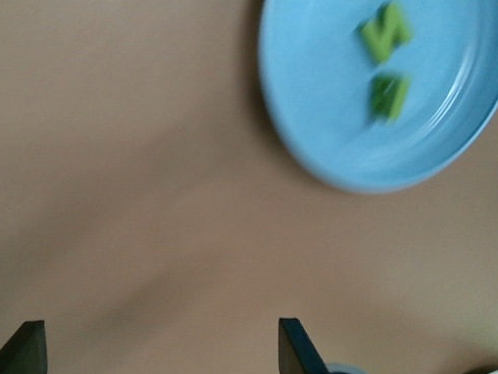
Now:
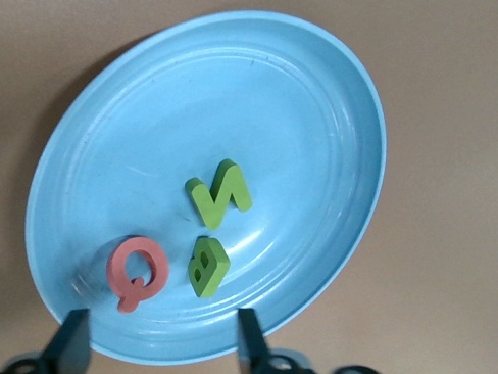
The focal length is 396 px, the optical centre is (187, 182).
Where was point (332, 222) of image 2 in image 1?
[485, 48]
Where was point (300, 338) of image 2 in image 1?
[479, 189]
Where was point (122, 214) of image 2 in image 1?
[314, 59]
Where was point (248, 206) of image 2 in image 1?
[410, 38]
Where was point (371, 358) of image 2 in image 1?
out of view
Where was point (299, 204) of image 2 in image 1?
[451, 38]
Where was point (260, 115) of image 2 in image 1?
out of view
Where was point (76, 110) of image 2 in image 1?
out of view
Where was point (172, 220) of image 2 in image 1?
[351, 62]
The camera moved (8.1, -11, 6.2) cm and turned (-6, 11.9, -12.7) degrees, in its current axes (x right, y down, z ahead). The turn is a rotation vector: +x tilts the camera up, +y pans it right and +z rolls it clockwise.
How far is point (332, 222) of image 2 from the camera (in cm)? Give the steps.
Same point in image 1: (485, 48)
Lens distortion: small
Corrected for the turn = (485, 48) rotated by (6, -11.9, 12.7) degrees = (402, 75)
Shift in y = 75 − 222 = -147 px
Pixels from centre = 75 − 182 = -107 px
Depth = (focal length × move down − pixels from centre × move ahead) ÷ shift = (396 × (-11) − (-107) × 6.2) ÷ (-147) = (-4356 − (-663.4)) ÷ (-147) = -3692.6 ÷ (-147) = 25.1 cm
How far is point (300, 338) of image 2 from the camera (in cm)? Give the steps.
Same point in image 1: (479, 189)
Lens distortion: small
Corrected for the turn = (479, 189) rotated by (6, -11.9, 12.7) degrees = (364, 197)
Shift in y = 197 − 338 = -141 px
Pixels from centre = 197 − 182 = 15 px
Depth = (focal length × move down − pixels from centre × move ahead) ÷ shift = (396 × (-11) − 15 × 6.2) ÷ (-141) = (-4356 − 93) ÷ (-141) = -4449 ÷ (-141) = 31.6 cm
